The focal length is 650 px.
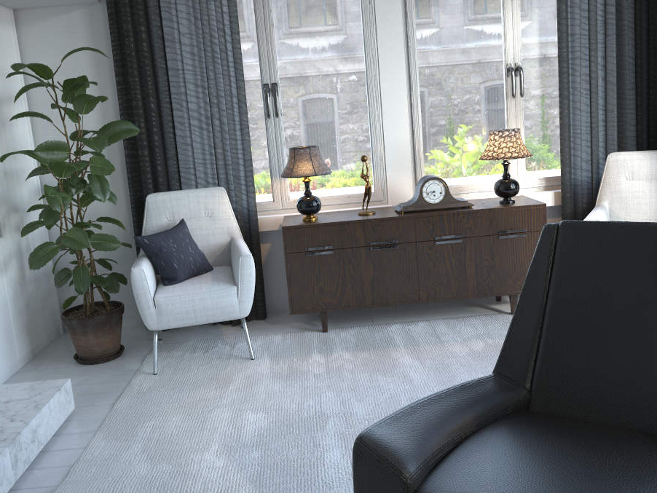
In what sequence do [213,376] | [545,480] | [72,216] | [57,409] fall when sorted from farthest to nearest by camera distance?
[72,216] → [213,376] → [57,409] → [545,480]

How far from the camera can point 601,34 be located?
3618mm

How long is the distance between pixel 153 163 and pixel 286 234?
92 centimetres

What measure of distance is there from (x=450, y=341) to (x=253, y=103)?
1.75 m

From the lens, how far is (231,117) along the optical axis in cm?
360

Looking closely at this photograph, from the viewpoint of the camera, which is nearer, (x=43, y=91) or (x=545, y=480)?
(x=545, y=480)

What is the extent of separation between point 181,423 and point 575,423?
5.12 ft

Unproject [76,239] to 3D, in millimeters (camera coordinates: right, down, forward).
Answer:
(-1160, -31, 2965)

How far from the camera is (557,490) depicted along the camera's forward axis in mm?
1323

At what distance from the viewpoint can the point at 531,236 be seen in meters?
3.42

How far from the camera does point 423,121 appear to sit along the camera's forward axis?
12.4ft

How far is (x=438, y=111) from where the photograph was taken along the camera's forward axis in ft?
12.4

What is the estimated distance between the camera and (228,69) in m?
3.57

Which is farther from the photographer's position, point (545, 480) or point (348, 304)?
point (348, 304)

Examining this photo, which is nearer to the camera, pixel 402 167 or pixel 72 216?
pixel 72 216

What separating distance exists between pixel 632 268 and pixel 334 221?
190 centimetres

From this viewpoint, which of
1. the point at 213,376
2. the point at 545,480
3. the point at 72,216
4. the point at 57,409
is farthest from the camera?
the point at 72,216

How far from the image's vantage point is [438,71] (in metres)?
3.74

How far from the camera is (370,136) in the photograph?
3781 millimetres

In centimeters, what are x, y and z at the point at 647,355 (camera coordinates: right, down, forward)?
(78, 27, 158)

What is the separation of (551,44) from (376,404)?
241cm

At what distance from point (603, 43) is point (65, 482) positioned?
3.43 m

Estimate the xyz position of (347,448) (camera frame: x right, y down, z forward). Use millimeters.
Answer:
(67, 705, 2282)
